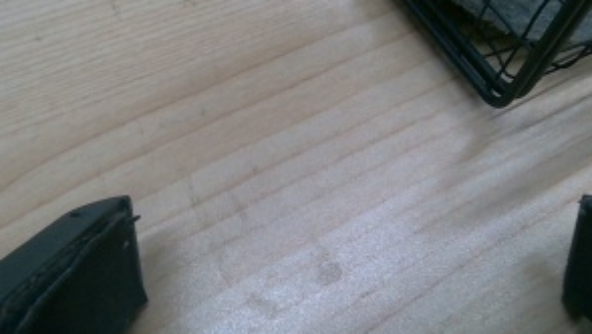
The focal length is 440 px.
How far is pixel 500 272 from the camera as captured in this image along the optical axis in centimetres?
9.5

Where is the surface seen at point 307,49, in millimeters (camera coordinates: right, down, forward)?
(3, -34, 127)

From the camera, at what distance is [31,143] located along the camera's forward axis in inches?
4.45

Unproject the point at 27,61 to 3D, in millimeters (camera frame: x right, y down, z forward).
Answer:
(-76, -30, 127)

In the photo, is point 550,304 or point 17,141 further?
point 17,141

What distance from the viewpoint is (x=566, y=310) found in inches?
3.55

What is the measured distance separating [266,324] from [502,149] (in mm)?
72

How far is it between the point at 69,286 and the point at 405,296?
0.212 ft

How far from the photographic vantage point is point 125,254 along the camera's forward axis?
3.03 inches

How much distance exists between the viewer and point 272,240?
0.10 m

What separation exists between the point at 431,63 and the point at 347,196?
0.160ft

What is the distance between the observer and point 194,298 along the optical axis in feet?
0.31

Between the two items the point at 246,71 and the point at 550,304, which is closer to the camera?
the point at 550,304

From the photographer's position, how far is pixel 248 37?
13.0cm

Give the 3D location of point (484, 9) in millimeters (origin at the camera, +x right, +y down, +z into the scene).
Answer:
(45, -37, 104)

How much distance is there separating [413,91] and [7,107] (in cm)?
10.9

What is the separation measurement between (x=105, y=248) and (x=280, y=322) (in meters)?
0.04

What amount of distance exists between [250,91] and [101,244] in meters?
0.06

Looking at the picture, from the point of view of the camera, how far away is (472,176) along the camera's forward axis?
0.349 ft

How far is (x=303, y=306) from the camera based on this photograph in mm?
92

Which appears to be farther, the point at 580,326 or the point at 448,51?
the point at 448,51
